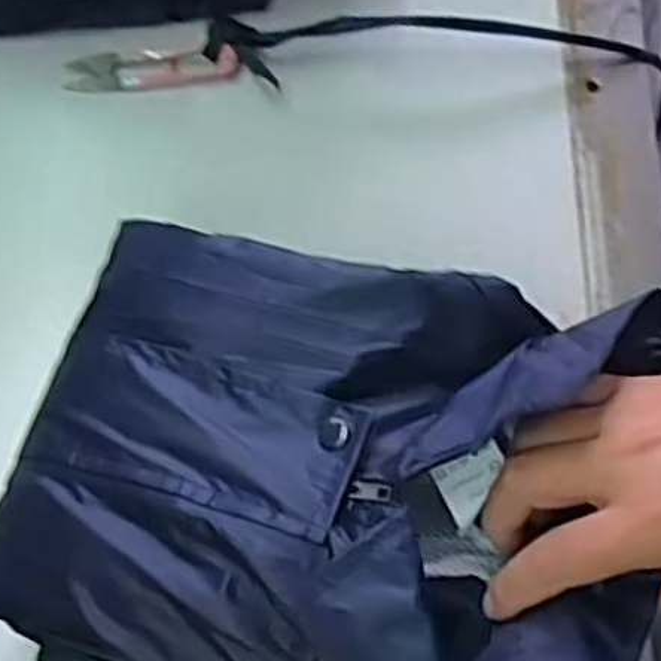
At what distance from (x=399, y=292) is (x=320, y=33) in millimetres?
234

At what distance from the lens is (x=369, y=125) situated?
21.93 inches

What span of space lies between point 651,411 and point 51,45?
1.401 feet

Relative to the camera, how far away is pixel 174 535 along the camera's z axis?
369 millimetres

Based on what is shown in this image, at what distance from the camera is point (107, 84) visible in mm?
577

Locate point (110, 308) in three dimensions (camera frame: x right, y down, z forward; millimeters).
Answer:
(-103, -8, 434)

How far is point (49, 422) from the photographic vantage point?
412mm

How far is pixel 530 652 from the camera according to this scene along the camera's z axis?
0.32 meters

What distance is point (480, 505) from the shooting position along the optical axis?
375 mm

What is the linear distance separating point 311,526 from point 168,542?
0.06 m

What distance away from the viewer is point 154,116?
1.850ft

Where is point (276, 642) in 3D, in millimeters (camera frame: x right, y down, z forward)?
(-21, 123, 345)

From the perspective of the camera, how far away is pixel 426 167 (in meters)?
0.55

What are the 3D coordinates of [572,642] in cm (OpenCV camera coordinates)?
(8.6, 11.1, 31.3)

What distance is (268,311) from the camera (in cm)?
40.8

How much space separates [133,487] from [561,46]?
37.9 cm
